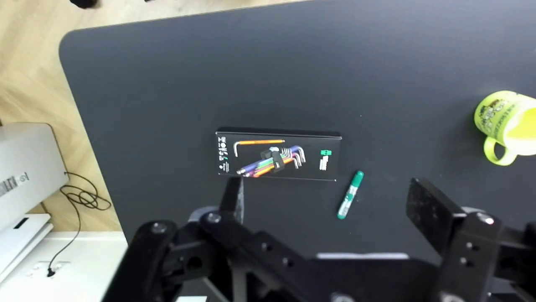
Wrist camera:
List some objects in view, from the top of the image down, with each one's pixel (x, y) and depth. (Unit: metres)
- yellow mug: [508, 118]; 0.486 m
- black cable: [88, 199]; 1.693 m
- green marker: [343, 209]; 0.669 m

